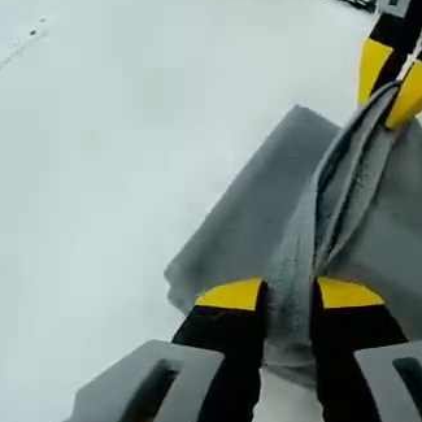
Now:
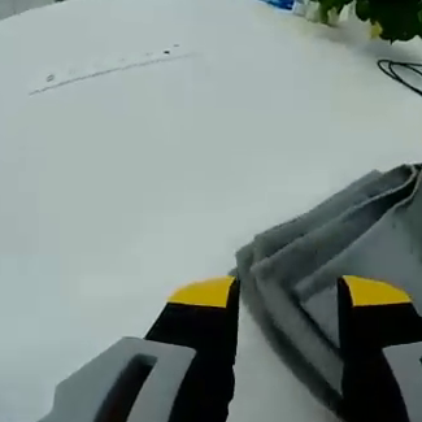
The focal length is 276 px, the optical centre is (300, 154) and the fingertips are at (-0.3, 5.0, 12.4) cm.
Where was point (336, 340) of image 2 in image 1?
[308, 338]
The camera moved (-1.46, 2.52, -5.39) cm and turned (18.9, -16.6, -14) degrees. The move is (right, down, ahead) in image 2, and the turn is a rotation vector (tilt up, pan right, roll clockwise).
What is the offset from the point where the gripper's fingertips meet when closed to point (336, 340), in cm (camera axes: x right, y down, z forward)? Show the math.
Match in image 1: (308, 338)
Lens distortion: large, but it mostly cancels out here
With the camera's turn undone = (308, 338) rotated by (-18.9, 16.6, 14) degrees = (330, 531)
Disparity in y = 531 - 340 = 191 px
Pixels from centre = 531 - 154 = 377 px
Depth = (focal length * move down - pixels from centre * move ahead) / disparity = (276 * 2.52 - 377 * (-5.39)) / 191 = (695.52 - (-2032.03)) / 191 = 2727.55 / 191 = 14.3 cm
Right of the camera: about 2.2 cm
Down from the camera: about 11.6 cm
From the fingertips = (right, down, depth) - fingertips = (2.2, 11.6, 14.3) - (-0.3, 5.0, 12.4) = (2.5, 6.6, 1.9) cm
Would closing now pinch that exact spot? no
